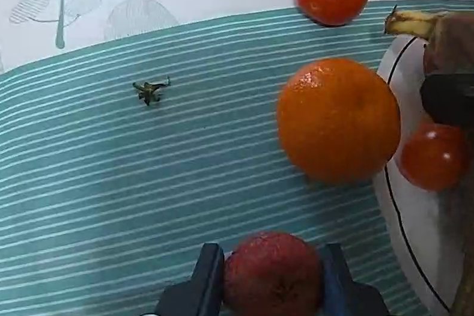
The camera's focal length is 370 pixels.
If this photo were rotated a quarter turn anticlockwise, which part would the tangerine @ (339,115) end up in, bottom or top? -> top
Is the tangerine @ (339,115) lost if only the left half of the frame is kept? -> yes
